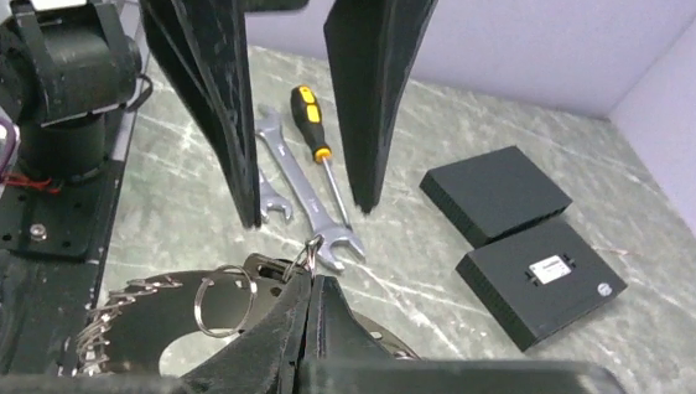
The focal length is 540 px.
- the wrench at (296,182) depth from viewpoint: 52.7 cm
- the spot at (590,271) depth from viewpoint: 54.6 cm
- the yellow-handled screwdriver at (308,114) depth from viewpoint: 58.3 cm
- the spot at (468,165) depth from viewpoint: 60.9 cm
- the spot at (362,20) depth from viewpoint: 17.1 cm
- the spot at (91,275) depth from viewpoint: 39.4 cm
